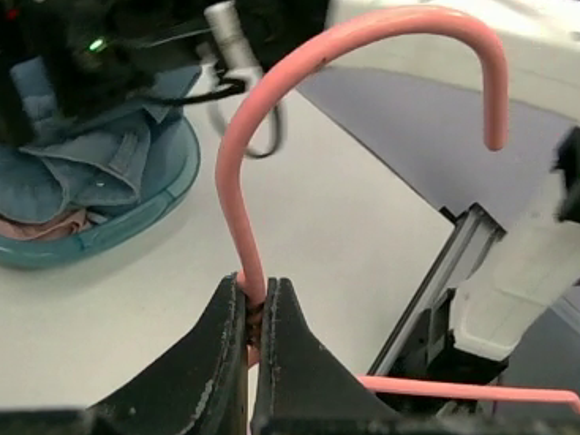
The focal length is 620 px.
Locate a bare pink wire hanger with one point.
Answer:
(233, 157)

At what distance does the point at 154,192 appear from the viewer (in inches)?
23.08

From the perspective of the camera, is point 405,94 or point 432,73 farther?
point 405,94

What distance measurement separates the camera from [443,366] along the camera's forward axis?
0.586m

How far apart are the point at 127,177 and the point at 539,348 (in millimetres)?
572

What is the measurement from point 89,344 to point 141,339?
4.9 centimetres

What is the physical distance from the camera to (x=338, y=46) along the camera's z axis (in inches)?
4.17

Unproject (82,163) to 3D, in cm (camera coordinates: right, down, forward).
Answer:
(-18.5, -4.8, 55.3)

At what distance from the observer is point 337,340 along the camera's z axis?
0.683 metres

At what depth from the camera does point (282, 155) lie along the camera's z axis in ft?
2.623

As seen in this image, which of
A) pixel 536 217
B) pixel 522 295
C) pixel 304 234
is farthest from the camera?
pixel 304 234

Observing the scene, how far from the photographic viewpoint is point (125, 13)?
367mm

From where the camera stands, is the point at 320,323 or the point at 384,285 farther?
the point at 384,285

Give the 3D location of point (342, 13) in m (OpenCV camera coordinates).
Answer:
(0.028, -0.109, 0.331)

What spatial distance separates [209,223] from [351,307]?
0.189m

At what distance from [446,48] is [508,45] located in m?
0.032

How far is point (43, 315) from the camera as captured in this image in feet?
1.839

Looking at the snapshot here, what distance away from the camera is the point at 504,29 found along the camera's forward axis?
32.7cm
